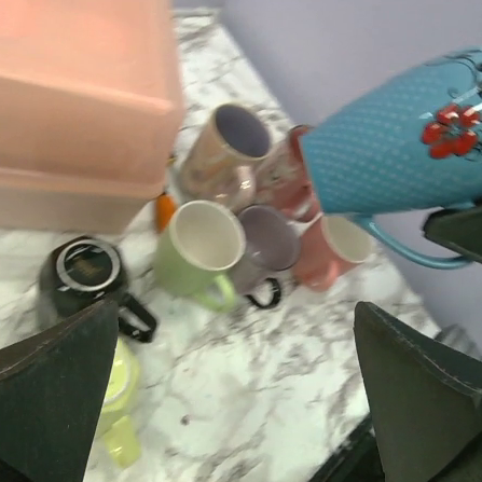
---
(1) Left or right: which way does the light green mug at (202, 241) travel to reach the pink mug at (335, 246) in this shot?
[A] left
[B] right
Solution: [B]
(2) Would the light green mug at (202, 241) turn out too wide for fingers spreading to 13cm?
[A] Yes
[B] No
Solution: [B]
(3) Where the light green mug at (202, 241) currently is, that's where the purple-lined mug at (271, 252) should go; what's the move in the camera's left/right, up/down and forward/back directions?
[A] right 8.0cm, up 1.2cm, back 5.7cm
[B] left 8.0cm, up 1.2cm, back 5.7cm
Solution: [B]
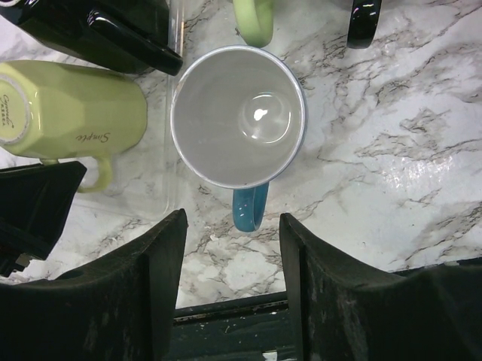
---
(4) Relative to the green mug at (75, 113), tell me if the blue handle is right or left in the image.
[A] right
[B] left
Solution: [A]
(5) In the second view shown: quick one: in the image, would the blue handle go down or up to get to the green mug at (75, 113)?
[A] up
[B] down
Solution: [A]
